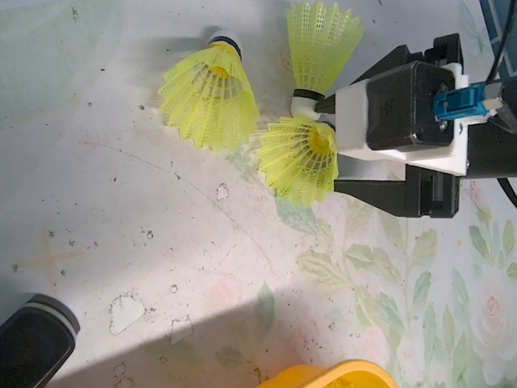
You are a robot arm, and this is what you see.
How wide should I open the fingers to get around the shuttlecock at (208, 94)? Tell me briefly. From the image, the width of the shuttlecock at (208, 94) is estimated at 5.9 cm.
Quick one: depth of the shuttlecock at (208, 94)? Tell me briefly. The depth of the shuttlecock at (208, 94) is 23.1 cm.
